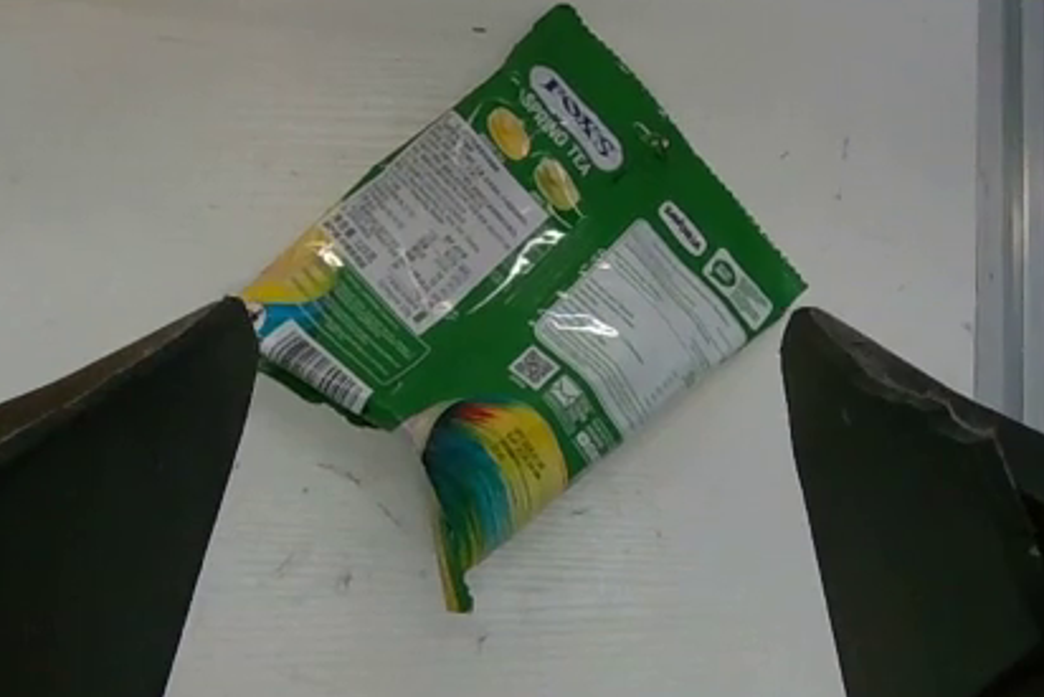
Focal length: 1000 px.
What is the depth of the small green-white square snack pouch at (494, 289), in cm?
32.9
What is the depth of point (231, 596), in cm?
33.2
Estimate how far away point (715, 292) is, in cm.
34.4
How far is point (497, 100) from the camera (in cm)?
33.4
